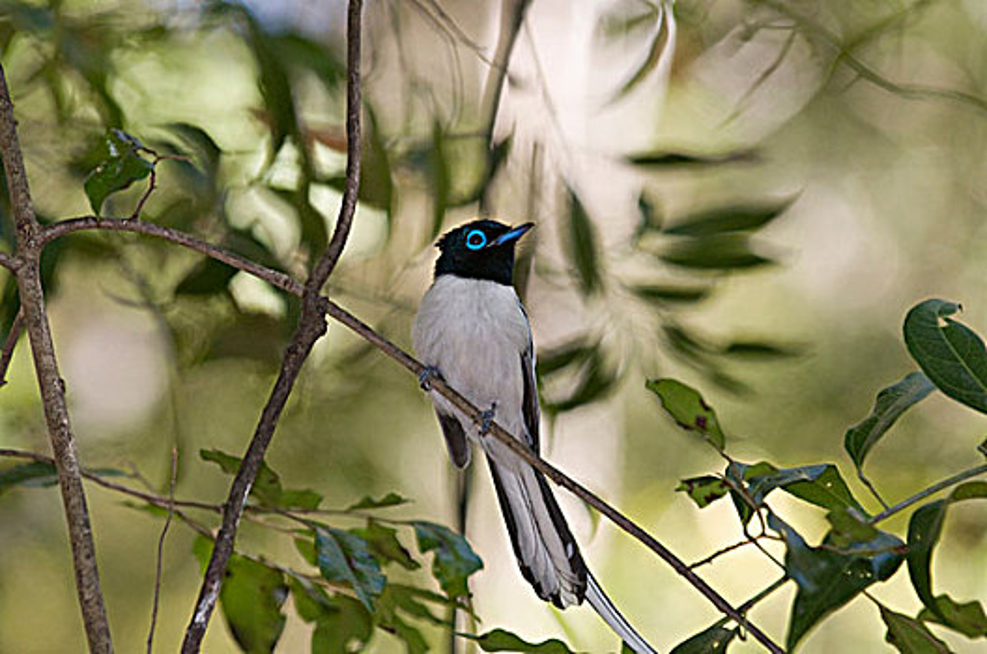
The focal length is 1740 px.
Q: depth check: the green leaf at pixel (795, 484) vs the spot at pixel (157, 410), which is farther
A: The spot at pixel (157, 410) is farther.
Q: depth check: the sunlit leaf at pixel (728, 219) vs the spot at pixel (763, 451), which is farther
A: The spot at pixel (763, 451) is farther.
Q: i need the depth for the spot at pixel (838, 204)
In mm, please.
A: Estimated at 1100mm.
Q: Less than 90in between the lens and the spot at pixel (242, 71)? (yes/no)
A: Yes
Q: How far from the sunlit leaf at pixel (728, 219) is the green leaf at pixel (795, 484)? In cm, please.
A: About 26.6cm, straight-line.
